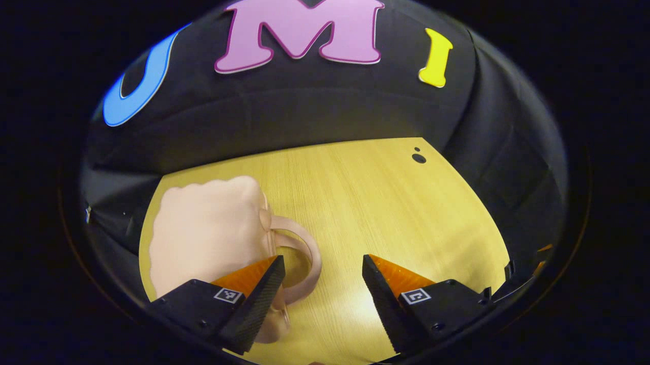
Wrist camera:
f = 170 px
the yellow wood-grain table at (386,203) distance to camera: 0.383 m.
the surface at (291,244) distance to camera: 0.253 m.
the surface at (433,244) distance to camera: 0.299 m.
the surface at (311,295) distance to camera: 0.234 m.
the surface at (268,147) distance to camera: 0.479 m.
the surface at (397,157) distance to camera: 0.505 m.
